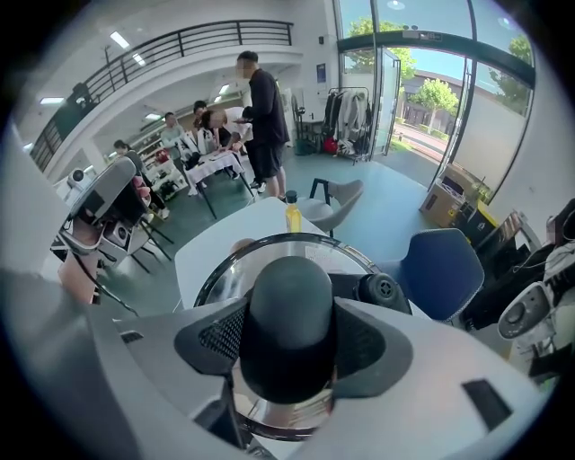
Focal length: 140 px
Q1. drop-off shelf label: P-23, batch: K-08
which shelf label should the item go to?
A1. it should go to shelf P-23.

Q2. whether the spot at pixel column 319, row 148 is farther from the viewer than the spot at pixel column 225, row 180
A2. Yes.

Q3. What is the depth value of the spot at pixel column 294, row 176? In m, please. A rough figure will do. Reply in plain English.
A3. The spot at pixel column 294, row 176 lies at roughly 3.0 m from the camera.

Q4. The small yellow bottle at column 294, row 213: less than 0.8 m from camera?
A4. Yes.

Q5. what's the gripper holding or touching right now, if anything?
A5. it's hard to tell, but there's a big dark rounded thing right between the gripper's jaws, over a clear round rim.

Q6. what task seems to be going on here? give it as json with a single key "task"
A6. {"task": "unclear, but the gripper is working at a white table over something with a clear round rim"}

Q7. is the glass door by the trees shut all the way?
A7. no, it's open

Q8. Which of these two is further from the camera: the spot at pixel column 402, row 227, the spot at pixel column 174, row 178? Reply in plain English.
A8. Of the spot at pixel column 402, row 227 and the spot at pixel column 174, row 178, the more remote from the camera is the spot at pixel column 174, row 178.

